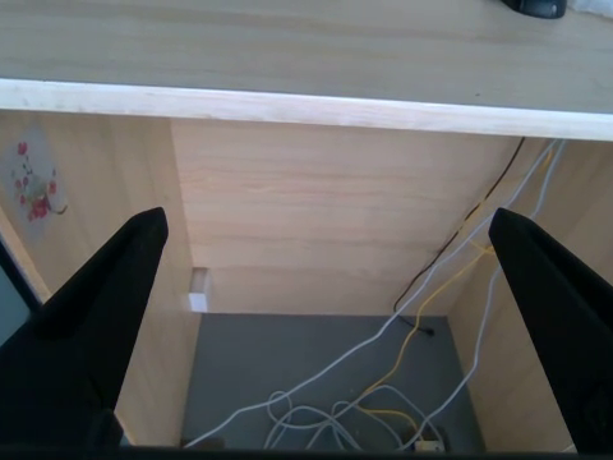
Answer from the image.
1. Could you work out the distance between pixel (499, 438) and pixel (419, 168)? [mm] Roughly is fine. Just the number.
694
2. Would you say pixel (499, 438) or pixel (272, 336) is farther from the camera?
pixel (272, 336)
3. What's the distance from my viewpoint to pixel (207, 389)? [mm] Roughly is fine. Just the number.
1104
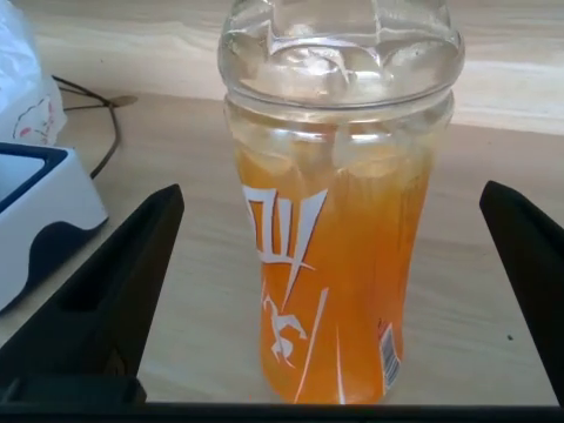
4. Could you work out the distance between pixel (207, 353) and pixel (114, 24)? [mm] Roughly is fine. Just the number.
547
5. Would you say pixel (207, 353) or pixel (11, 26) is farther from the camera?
pixel (11, 26)
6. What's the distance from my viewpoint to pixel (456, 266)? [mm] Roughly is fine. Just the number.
286
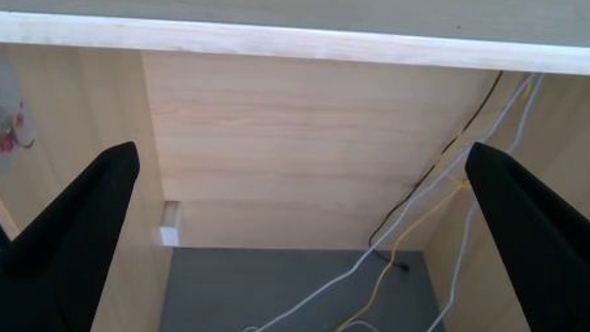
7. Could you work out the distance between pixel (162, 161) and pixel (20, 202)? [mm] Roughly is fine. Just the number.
597
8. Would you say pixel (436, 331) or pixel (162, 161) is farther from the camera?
pixel (436, 331)
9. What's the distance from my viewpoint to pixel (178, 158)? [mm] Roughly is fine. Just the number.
988
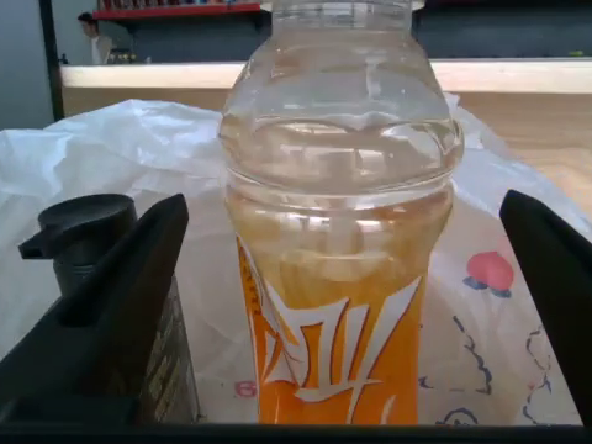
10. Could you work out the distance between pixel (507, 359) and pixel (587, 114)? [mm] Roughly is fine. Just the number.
268
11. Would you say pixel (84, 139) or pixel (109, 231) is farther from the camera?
pixel (84, 139)
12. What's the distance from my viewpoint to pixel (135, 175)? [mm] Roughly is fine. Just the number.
256
